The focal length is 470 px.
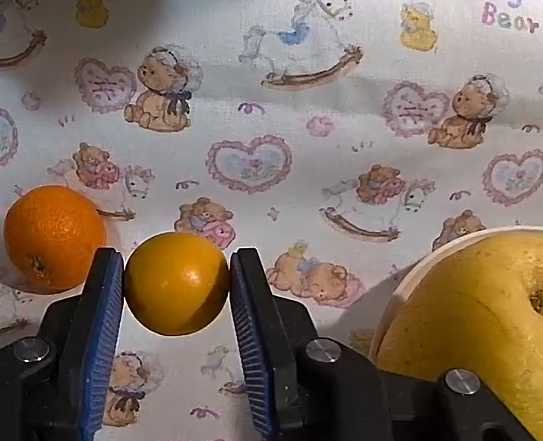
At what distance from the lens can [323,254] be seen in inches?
9.23

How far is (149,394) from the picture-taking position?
178 millimetres

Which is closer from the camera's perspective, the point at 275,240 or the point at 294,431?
the point at 294,431

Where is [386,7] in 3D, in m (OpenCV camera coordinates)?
(0.048, -0.079, 0.164)

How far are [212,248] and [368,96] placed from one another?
9.8 cm

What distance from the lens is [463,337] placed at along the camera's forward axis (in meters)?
0.117

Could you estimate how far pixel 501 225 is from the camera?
0.745 ft

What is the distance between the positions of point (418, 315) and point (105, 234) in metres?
0.149

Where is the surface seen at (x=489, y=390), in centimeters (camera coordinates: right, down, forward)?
(4.2, 3.3, 7.7)

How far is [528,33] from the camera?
16.3 cm

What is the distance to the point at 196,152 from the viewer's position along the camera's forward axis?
200 mm

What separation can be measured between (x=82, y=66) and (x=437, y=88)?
15.1 centimetres

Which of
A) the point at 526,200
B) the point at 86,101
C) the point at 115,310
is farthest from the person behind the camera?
the point at 526,200

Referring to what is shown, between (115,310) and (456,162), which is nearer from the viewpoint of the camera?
(115,310)

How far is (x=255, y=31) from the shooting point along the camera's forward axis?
16.9cm

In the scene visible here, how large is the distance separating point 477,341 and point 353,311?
0.357 feet

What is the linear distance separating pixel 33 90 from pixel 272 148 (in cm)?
11.3

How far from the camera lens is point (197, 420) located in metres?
0.171

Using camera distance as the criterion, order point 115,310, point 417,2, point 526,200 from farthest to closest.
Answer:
point 526,200 → point 417,2 → point 115,310

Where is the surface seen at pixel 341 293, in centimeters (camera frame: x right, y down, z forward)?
(3.5, 3.6, 22.9)

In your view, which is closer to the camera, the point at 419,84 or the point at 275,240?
the point at 419,84

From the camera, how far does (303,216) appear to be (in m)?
0.227
